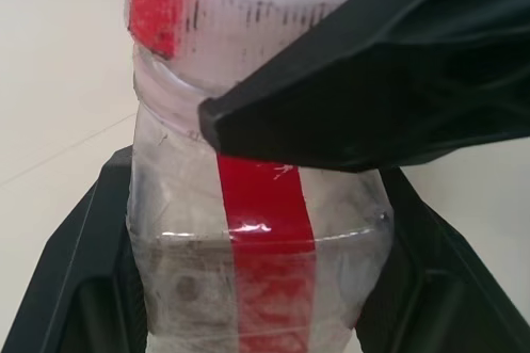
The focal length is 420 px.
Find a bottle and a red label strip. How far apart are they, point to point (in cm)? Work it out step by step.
Bottle: at (261, 256), depth: about 5.7 cm
Red label strip: at (269, 222), depth: about 5.8 cm
Difference across the image: about 0.5 cm
Depth difference = 5.8 - 5.7 = 0.1 cm
Total distance = sqrt(difference across the image^2 + depth difference^2) = sqrt(0.5^2 + 0.1^2) = 0.5 cm
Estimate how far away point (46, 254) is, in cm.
6.2
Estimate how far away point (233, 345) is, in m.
0.067
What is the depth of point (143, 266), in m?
0.061
